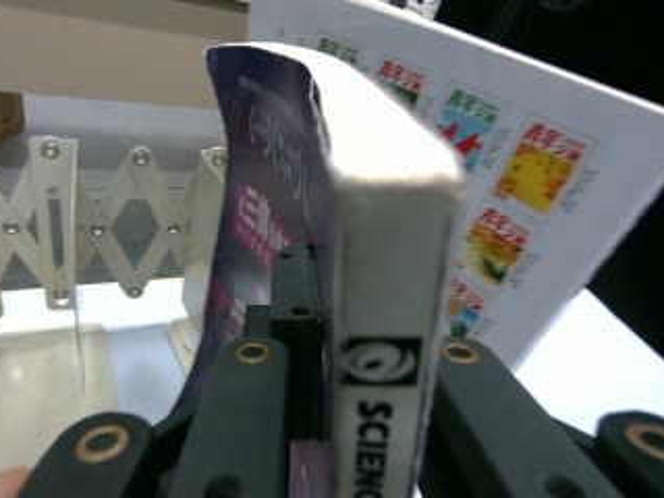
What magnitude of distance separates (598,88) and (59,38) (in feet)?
4.684

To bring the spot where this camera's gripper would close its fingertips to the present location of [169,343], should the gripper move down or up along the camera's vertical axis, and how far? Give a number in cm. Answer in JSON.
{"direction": "down", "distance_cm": 6.5}

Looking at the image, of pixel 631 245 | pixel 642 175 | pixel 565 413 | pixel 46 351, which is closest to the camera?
pixel 642 175

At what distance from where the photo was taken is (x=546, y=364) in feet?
1.483

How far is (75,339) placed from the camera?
0.311m

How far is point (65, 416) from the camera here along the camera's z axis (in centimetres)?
26.9

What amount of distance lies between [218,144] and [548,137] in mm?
2043

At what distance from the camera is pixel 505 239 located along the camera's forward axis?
18.7cm

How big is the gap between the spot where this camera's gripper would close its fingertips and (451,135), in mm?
105

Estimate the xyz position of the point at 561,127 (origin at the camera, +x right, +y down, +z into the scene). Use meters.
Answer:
(0.079, -0.042, 0.164)

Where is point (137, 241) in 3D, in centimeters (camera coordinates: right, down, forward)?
(-14.0, -0.5, 31.2)

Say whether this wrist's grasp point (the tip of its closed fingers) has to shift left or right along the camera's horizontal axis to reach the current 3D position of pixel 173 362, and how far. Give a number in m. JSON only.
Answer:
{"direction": "left", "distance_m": 0.117}

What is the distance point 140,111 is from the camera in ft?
6.924

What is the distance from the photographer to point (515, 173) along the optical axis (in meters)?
0.178

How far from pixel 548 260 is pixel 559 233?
0.036 feet

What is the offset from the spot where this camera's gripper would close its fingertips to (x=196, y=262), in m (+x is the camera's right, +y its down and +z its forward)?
(-0.098, 0.002, 0.204)

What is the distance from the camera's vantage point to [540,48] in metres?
1.258

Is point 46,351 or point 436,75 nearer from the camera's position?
point 436,75

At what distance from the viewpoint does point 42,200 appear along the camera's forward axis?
0.821ft

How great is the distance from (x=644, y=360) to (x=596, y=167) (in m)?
0.451

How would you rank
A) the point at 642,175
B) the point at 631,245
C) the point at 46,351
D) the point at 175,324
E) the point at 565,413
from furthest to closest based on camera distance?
the point at 631,245 → the point at 565,413 → the point at 175,324 → the point at 46,351 → the point at 642,175

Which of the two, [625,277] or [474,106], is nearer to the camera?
[474,106]

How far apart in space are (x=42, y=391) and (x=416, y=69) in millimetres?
291

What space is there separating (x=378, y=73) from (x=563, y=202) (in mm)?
91

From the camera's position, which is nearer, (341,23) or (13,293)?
(341,23)

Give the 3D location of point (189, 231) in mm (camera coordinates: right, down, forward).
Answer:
(-99, -12, 307)

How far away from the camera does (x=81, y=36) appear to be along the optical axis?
3.928 ft
